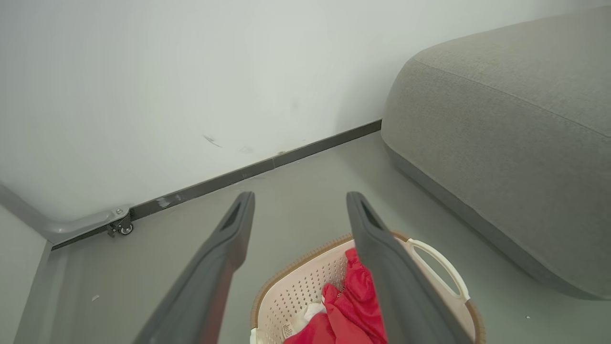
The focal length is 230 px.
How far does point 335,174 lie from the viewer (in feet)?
2.530

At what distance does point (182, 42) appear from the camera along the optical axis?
0.504 m

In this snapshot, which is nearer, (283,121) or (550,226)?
(550,226)

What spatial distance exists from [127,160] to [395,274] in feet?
2.432

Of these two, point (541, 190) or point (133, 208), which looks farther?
point (133, 208)

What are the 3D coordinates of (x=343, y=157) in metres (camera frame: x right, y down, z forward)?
(0.135, -0.089, 0.834)

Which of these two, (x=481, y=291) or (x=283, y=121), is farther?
(x=283, y=121)

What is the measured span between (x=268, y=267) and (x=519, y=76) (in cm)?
62.2

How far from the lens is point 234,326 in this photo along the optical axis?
46.9 centimetres

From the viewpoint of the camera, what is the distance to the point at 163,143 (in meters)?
0.617

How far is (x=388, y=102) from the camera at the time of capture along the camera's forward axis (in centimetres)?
61.9

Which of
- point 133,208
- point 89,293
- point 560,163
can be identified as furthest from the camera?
point 133,208

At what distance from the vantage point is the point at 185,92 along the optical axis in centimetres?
56.6

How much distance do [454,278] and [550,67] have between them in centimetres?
38.7

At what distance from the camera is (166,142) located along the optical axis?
2.029 ft

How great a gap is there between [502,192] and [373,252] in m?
0.467

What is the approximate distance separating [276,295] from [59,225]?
651 mm

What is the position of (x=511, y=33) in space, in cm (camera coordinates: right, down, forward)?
(46.8, -33.8, 49.6)

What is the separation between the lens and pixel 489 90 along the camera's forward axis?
0.393m

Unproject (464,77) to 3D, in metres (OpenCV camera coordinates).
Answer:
(0.301, -0.200, 0.429)

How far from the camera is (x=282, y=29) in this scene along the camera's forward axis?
56.8cm

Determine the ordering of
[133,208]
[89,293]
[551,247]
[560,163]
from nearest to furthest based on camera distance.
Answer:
[560,163], [551,247], [89,293], [133,208]

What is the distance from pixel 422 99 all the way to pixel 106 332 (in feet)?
2.813
